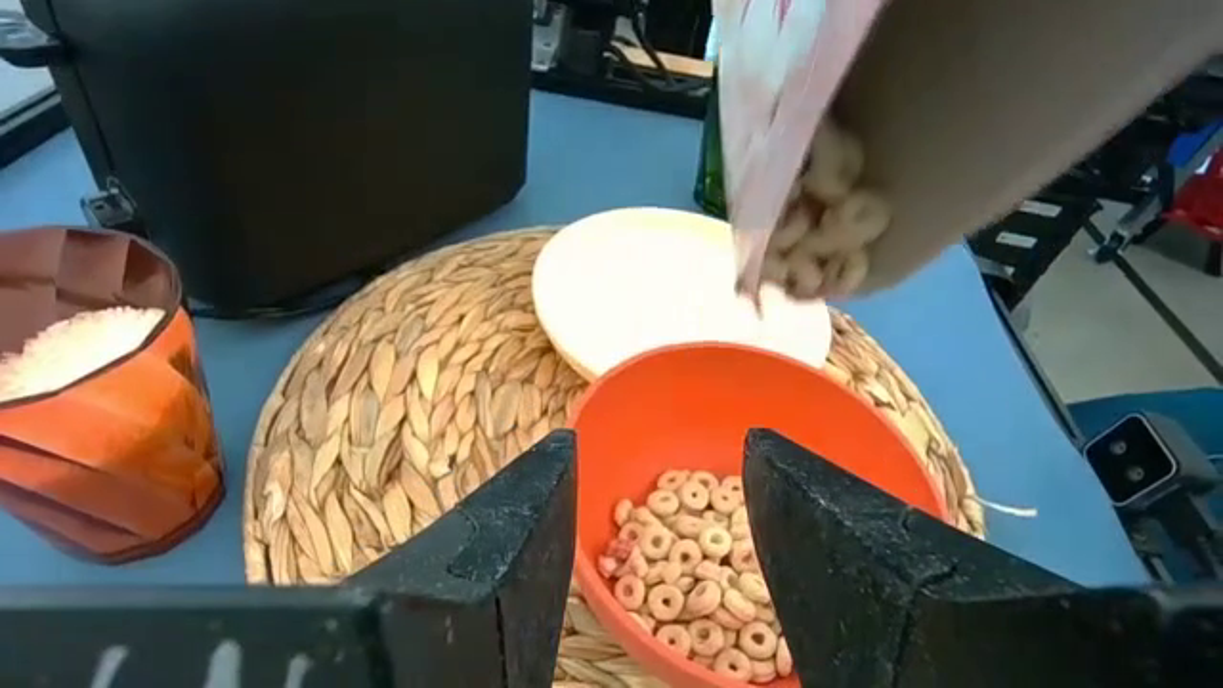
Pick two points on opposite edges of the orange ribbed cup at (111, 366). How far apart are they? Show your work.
True span ≈ 12.7 cm
Endpoints: (111, 234), (111, 562)
Span in pixels = 562 - 234 = 328 px
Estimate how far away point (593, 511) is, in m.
0.261
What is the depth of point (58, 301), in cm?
23.3
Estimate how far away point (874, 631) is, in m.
0.068
